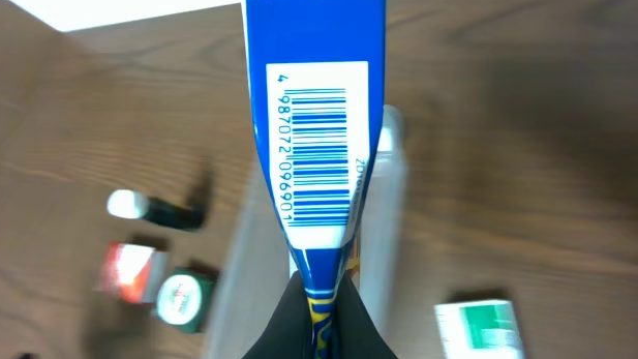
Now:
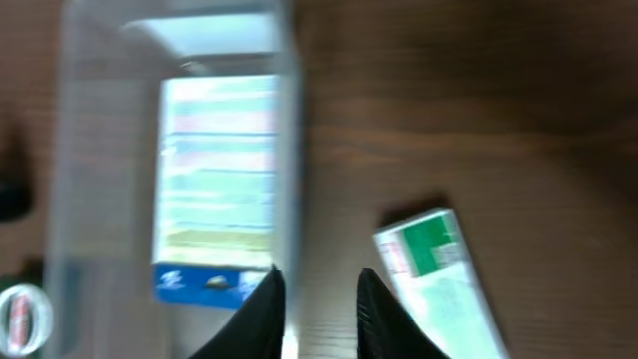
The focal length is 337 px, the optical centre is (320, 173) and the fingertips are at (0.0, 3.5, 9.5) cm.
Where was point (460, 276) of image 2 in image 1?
out of view
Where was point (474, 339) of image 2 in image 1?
out of view
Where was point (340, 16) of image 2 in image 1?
[439, 137]
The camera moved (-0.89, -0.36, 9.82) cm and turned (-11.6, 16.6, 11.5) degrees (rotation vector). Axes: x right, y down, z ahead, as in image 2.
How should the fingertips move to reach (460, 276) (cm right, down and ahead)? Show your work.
Match in image 1: out of view, so can't triangulate
Depth by eye ≈ 22.3 cm
Right of the camera ≈ 9.4 cm
Down from the camera ≈ 6.9 cm
Offset = (right, down, depth) − fingertips = (9.4, 6.9, 22.3) − (0.0, 3.5, 9.5) = (9.4, 3.4, 12.8) cm
Would closing now pinch that exact spot? no
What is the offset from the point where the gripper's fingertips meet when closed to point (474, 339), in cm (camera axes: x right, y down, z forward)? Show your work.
Match in image 1: out of view, so can't triangulate
Depth by eye ≈ 22.0 cm
Right of the camera ≈ 10.2 cm
Down from the camera ≈ 11.0 cm
Offset = (right, down, depth) − fingertips = (10.2, 11.0, 22.0) − (0.0, 3.5, 9.5) = (10.2, 7.5, 12.5) cm
Would closing now pinch that exact spot? no
